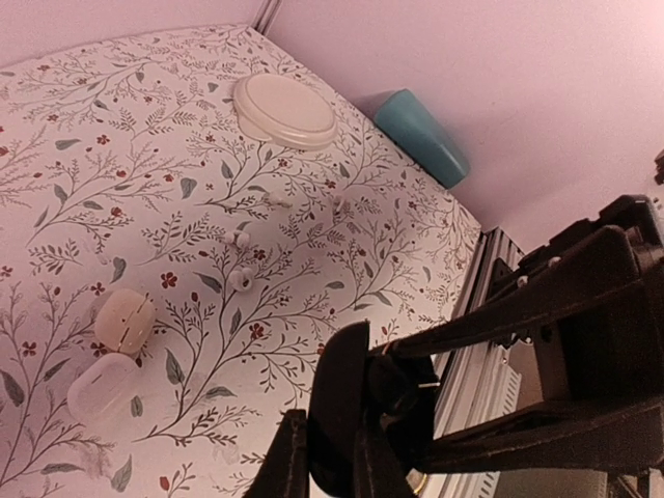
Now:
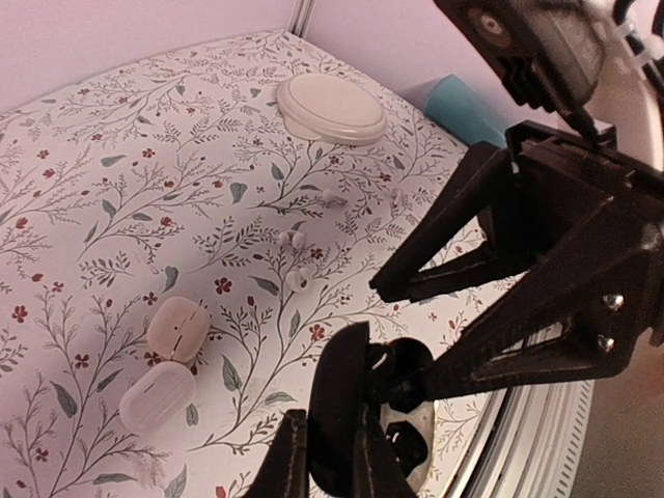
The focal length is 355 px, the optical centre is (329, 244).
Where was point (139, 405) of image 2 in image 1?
[87, 395]
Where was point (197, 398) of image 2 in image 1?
[142, 390]
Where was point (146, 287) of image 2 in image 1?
[94, 277]
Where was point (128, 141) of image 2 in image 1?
[83, 125]
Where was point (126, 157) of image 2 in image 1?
[80, 141]
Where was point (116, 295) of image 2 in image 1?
[64, 283]
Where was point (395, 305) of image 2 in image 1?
[332, 309]
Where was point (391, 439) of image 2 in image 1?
moved
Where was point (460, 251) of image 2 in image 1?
[396, 261]
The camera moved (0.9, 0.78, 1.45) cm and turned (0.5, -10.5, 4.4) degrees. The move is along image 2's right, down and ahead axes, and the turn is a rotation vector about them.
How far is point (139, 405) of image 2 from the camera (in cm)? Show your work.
Same point in image 1: (87, 395)
Lens distortion: too large to triangulate
Depth by eye ≈ 20.9 cm
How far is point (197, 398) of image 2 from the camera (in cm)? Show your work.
Same point in image 1: (142, 390)
Lens distortion: too large to triangulate
Depth by eye ≈ 24.7 cm
